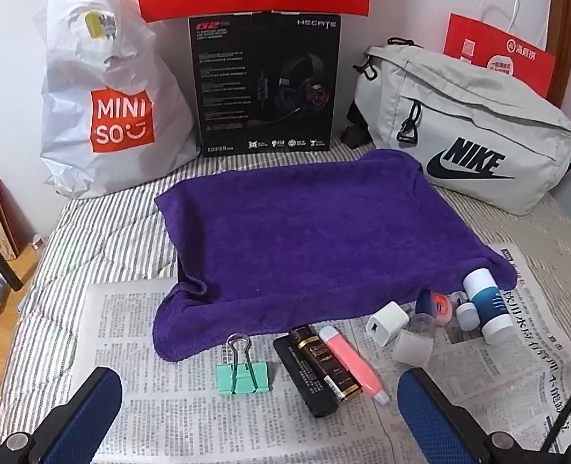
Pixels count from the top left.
depth from camera for the dark brown tube at (324,360)
1) 78 millimetres
2) 141 millimetres
3) 256 millimetres
3

Which sits in front relative to the camera, the purple towel at (309,236) or the white charger plug at (387,324)?
1) the white charger plug
2) the purple towel
1

Depth to the spot at (299,104), please.
1) 483 millimetres
2) 803 millimetres
1

Is it the case that the white Miniso bag at (110,101) lies farther from the camera than the green binder clip at (242,376)?
1) Yes
2) No
1

Depth to the black bar at (305,380), please.
1) 421 millimetres
2) 244 millimetres
3) 142 millimetres
4) 727 millimetres
2

Which sits closer to the camera, the white-and-blue bottle at (488,303) or the grey Nike bag at (470,129), in this frame?
1) the white-and-blue bottle
2) the grey Nike bag
1

